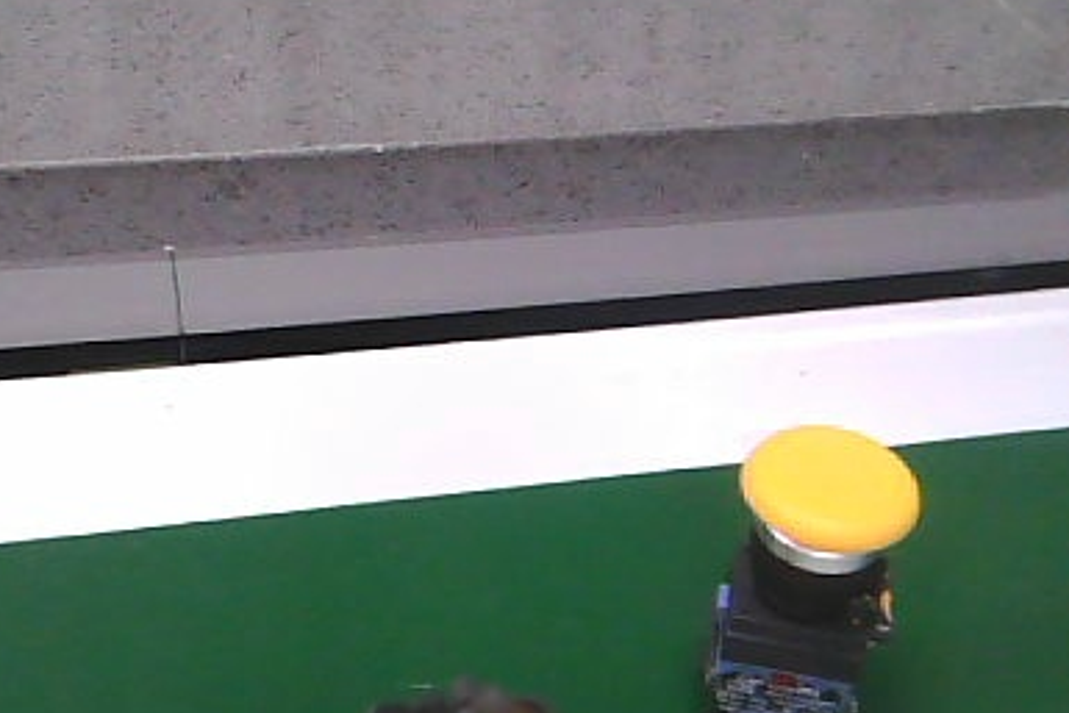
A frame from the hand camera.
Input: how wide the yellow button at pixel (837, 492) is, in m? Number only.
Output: 0.037
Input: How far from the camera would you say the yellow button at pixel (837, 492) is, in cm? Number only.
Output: 29.7
